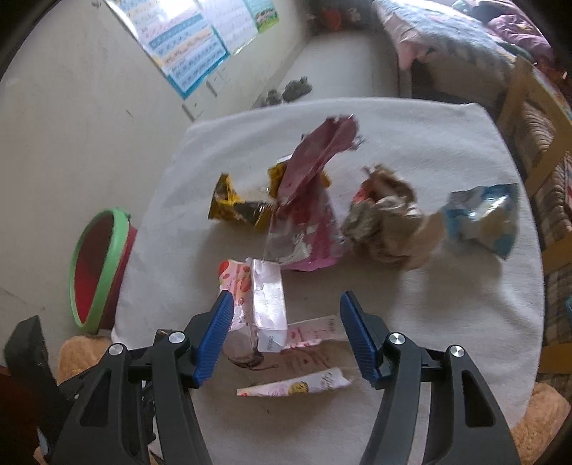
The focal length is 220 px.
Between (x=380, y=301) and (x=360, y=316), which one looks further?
(x=380, y=301)

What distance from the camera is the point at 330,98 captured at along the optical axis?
3.088ft

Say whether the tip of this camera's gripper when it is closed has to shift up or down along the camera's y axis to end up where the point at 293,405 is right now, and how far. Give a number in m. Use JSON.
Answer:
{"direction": "down", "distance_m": 0.103}

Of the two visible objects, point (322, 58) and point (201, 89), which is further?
point (322, 58)

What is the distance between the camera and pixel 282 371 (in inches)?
6.27

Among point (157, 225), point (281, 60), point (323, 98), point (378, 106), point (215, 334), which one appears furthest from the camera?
point (281, 60)

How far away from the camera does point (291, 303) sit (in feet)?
0.606

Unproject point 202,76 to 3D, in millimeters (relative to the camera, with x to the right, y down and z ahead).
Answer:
(-334, -658, 643)

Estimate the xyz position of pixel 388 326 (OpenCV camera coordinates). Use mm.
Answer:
(81, 68, 153)

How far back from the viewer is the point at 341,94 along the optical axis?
93.5 centimetres

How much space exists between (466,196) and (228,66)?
1067 millimetres

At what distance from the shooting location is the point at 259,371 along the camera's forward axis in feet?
0.541

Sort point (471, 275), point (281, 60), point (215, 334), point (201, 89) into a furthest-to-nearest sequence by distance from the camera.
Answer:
point (281, 60), point (201, 89), point (471, 275), point (215, 334)

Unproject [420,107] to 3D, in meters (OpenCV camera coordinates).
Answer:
(0.186, -0.186, 0.221)

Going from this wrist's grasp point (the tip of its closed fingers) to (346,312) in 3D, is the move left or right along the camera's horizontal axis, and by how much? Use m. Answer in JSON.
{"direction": "right", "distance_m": 0.028}

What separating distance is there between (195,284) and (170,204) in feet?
0.457

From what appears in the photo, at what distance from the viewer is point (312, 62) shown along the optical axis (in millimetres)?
1184

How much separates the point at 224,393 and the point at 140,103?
0.747 meters

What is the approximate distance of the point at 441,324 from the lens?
5.40 inches

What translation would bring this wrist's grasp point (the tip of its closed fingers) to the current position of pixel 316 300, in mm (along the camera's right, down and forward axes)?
(24, 13, 50)

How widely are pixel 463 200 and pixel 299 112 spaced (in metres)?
0.243

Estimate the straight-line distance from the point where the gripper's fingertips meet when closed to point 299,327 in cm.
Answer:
4.6

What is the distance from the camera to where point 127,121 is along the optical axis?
44.2cm

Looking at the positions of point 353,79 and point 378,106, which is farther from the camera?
point 353,79

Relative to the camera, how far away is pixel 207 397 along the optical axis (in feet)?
0.555

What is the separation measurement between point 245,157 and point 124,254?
9.13 inches

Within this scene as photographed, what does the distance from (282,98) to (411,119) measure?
99.2 cm
